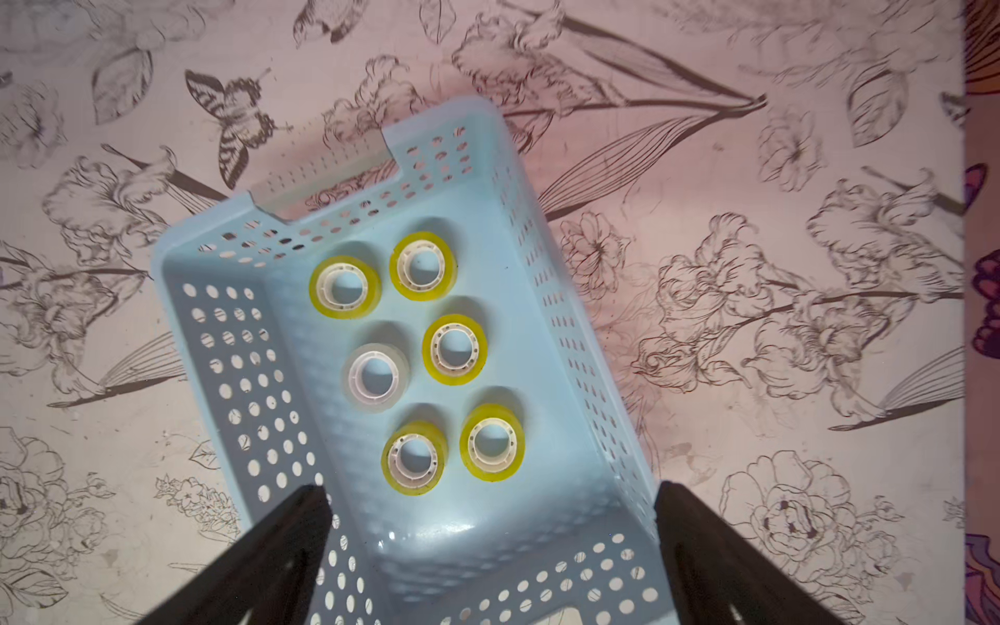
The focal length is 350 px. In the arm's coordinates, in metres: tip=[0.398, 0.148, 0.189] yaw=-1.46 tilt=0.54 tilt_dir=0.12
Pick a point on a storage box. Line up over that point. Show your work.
Storage box: at (546, 378)
Spot straight below the gripper: (493, 396)
Gap right in the picture ≈ 0.041 m
Gap up in the picture ≈ 0.014 m
Picture right, in the arm's axes = (cos(yaw), sin(yaw)) = (cos(-1.46), sin(-1.46)) = (0.111, -0.994)
Picture up, in the arm's axes = (-sin(yaw), cos(yaw)) = (0.994, 0.111)
Move = gap right × picture right + gap up × picture up = 0.041 × (0.111, -0.994) + 0.014 × (0.994, 0.111) = (0.018, -0.039) m
New position = tip + move = (0.398, 0.148) + (0.018, -0.039) = (0.416, 0.109) m
Length of the move = √(0.018² + (-0.039)²) = 0.043 m
Lined up before moving (within 0.02 m)? 0.043 ≥ 0.02, so no
